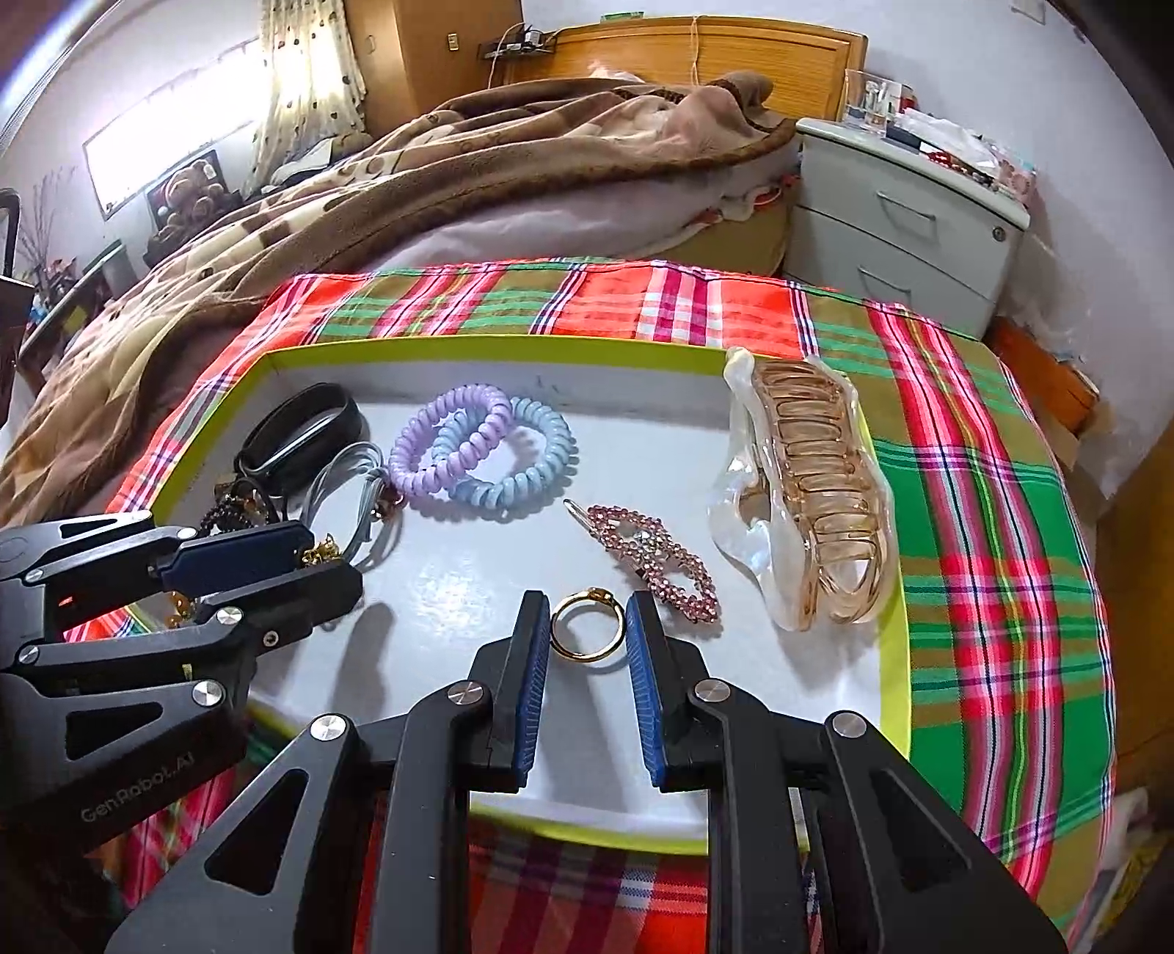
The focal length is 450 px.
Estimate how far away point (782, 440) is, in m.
0.108
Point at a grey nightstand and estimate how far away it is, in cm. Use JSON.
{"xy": [886, 223], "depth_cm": 49.3}
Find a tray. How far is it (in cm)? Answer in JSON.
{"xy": [646, 409], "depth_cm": 17.5}
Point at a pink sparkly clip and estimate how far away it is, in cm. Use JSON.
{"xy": [650, 548], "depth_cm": 13.8}
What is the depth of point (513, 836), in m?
0.094
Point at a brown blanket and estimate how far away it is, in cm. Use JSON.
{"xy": [417, 160], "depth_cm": 71.0}
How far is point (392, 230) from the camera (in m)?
0.393
